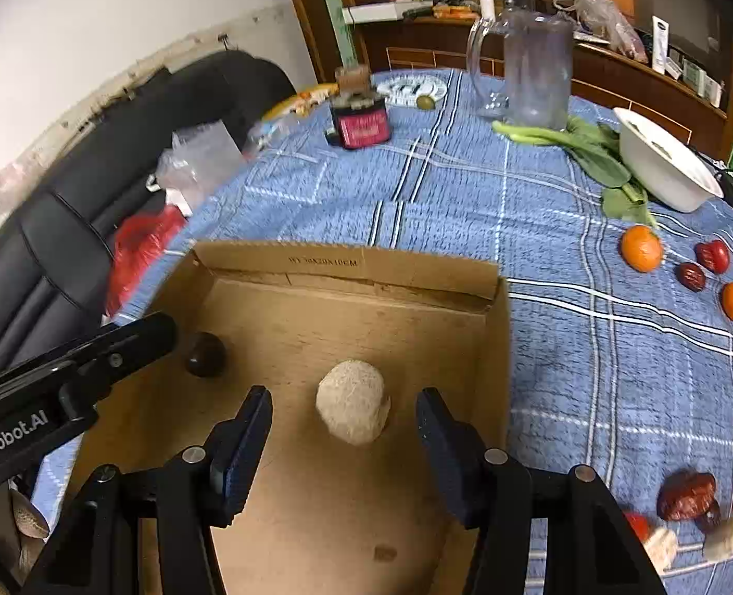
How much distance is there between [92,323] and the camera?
657 mm

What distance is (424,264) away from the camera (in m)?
0.161

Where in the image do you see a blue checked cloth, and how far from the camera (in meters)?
(452,201), 0.235 meters

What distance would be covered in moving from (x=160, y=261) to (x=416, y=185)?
0.234 metres

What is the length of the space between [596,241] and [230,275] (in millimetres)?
276

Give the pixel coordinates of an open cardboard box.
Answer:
[348, 269]

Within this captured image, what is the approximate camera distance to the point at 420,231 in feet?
0.723

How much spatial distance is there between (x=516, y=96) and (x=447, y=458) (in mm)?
356

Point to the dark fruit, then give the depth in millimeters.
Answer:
[205, 354], 165 millimeters

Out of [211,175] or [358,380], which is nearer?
[358,380]

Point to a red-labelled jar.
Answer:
(361, 118)

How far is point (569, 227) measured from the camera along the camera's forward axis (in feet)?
0.675

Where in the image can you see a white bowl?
[665, 170]

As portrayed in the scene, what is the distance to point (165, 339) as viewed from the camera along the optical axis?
0.124m

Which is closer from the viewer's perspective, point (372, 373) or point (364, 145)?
point (372, 373)

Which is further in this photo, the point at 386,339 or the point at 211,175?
the point at 211,175

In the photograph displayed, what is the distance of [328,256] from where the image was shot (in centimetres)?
17.7

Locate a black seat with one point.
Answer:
(61, 243)

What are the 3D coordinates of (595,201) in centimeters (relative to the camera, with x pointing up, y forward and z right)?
(8.6, 22.0, 20.3)

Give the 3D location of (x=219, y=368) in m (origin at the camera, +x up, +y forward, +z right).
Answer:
(-0.042, 0.171, -0.086)

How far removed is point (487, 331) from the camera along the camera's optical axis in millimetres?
166

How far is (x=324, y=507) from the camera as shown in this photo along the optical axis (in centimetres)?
12.5

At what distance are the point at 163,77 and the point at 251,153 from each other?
1.655 feet
